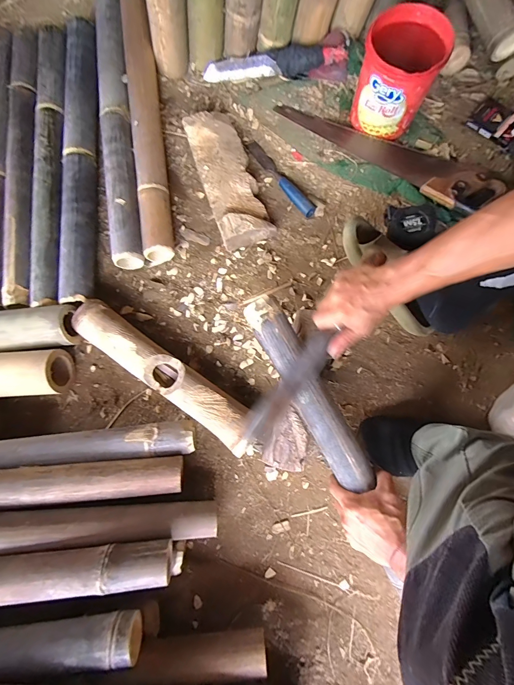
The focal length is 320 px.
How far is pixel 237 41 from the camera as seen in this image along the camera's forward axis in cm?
69.0

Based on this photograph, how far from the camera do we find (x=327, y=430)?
470mm

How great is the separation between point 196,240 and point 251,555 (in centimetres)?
60.1

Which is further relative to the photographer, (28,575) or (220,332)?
(220,332)

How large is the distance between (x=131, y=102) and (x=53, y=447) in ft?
2.248

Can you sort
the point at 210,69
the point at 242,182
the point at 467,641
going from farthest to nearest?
1. the point at 210,69
2. the point at 242,182
3. the point at 467,641

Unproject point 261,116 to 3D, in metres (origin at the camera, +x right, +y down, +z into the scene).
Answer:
(0.010, -0.495, 0.697)

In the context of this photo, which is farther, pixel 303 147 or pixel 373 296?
pixel 303 147

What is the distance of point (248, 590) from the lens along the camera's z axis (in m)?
0.534

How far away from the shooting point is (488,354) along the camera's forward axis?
0.591 metres

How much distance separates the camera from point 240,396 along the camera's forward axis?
1.973 feet

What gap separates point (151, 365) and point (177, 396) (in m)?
0.075

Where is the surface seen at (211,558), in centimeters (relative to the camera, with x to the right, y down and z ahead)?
(-7.7, 36.9, 54.6)

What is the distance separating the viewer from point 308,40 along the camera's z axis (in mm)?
702

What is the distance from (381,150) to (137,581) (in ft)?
2.851

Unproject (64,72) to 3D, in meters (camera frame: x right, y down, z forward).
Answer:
(-0.413, -0.582, 0.686)

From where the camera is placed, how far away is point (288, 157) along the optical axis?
687 mm

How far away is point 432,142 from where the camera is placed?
673 mm

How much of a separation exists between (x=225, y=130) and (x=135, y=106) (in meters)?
0.187

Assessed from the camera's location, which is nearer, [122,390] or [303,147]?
[122,390]

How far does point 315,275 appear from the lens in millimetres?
631

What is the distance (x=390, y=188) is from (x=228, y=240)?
13.64 inches

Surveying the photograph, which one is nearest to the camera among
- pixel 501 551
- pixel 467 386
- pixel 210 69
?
pixel 501 551
